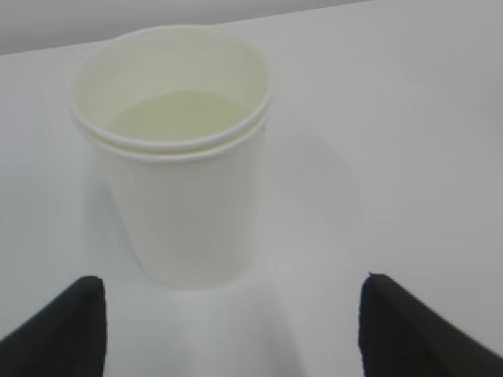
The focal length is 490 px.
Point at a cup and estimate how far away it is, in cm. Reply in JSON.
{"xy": [186, 189], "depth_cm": 15.2}
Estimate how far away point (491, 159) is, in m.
0.251
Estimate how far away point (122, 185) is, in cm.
15.7
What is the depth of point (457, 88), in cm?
29.9
